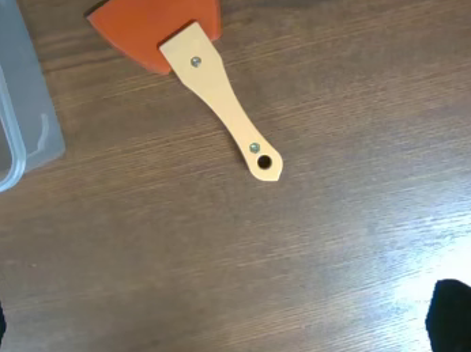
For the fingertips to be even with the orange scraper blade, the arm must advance 27 cm.
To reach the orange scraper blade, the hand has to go left.
